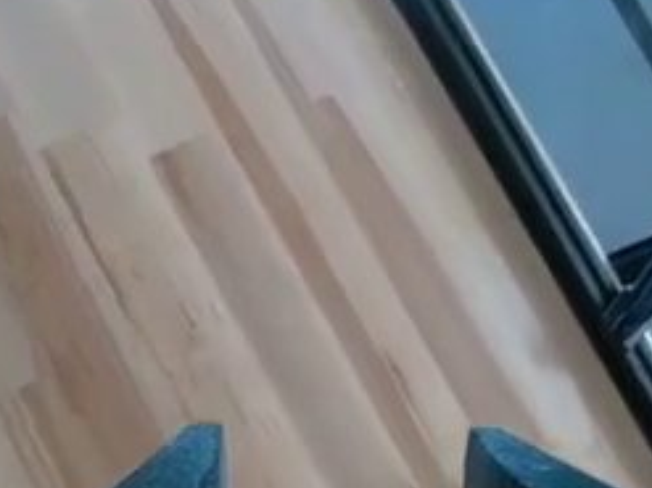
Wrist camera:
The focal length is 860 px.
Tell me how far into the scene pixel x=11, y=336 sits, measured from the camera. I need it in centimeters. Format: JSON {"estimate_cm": 36.8}
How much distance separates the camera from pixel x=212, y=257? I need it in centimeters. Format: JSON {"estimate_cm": 41.9}
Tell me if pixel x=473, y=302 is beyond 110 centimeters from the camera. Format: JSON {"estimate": false}
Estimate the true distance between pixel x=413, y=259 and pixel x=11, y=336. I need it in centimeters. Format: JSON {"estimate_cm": 21.2}
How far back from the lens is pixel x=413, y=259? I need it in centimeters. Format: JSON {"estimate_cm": 46.7}
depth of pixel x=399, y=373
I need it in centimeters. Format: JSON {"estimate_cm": 44.3}
